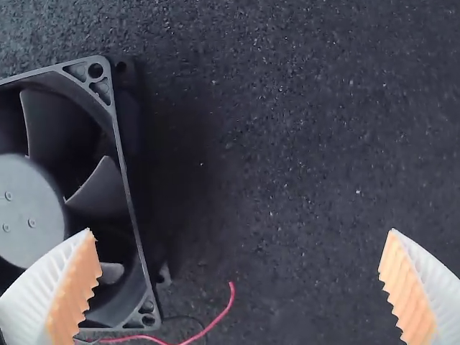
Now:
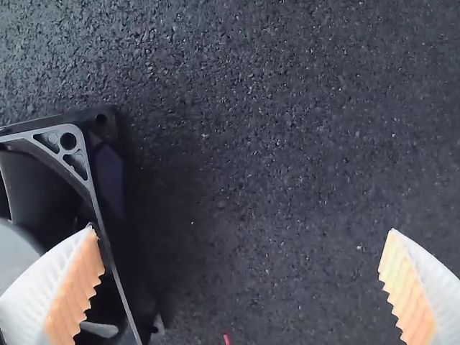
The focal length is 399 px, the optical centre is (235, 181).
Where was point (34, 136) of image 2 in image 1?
[63, 68]
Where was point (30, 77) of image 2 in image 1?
[55, 33]
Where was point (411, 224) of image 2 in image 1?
[406, 171]
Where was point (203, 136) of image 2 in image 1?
[213, 82]
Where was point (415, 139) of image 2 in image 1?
[404, 90]
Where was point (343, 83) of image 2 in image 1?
[337, 37]
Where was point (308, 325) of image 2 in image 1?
[312, 275]
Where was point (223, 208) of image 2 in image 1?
[231, 150]
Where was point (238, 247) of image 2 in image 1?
[244, 189]
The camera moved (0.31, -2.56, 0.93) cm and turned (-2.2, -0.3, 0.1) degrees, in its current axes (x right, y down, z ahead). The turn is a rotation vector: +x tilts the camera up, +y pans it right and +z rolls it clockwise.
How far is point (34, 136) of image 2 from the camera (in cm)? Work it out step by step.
Same point in image 1: (63, 68)
Lens distortion: too large to triangulate
Estimated depth: about 9.2 cm
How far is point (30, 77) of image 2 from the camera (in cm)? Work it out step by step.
Same point in image 1: (55, 33)
Lens distortion: too large to triangulate
Estimated depth: about 11.7 cm
